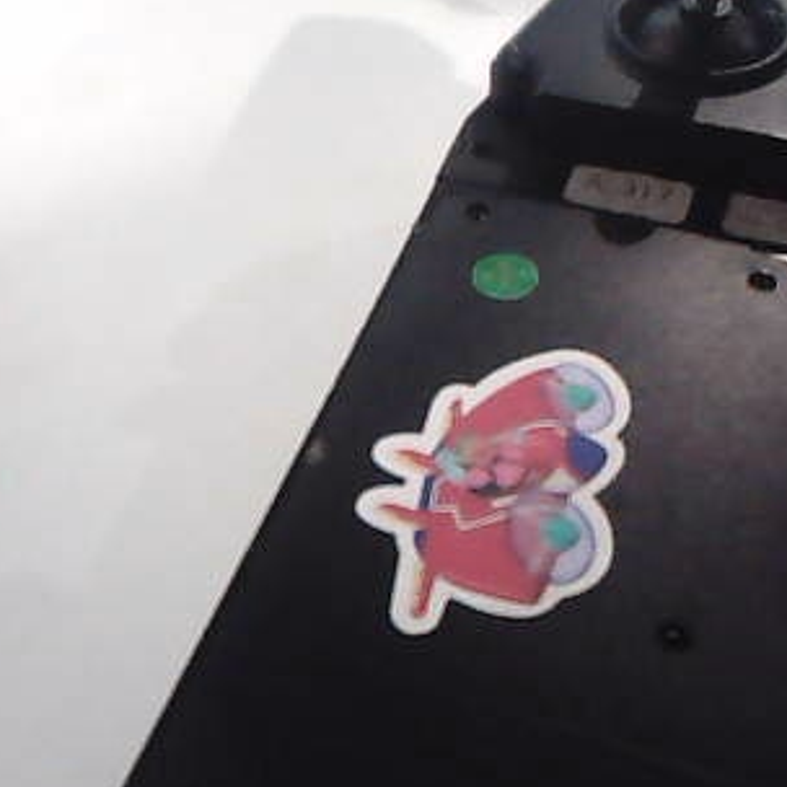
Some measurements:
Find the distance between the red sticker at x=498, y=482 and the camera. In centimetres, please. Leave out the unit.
16
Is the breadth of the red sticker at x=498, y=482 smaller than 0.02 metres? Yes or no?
No
